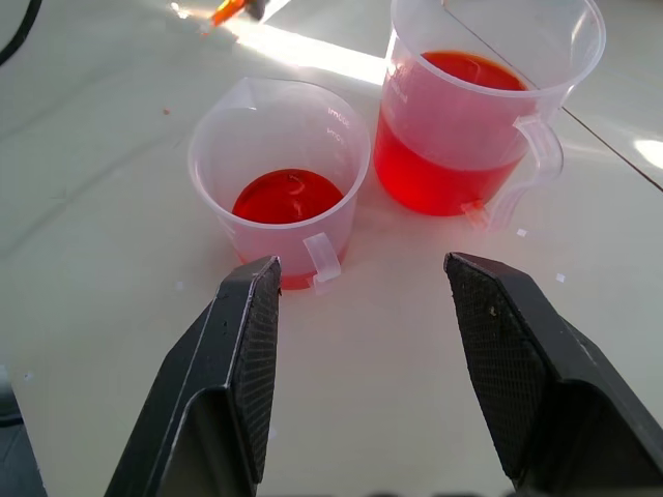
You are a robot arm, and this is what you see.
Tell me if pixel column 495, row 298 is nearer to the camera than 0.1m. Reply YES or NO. YES.
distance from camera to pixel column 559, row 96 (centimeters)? ~16.7cm.
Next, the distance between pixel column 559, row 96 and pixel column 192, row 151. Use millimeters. ~158mm.
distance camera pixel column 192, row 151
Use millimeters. ~180mm.
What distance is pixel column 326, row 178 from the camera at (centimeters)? ~22.7cm.
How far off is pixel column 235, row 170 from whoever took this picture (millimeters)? ~215mm.
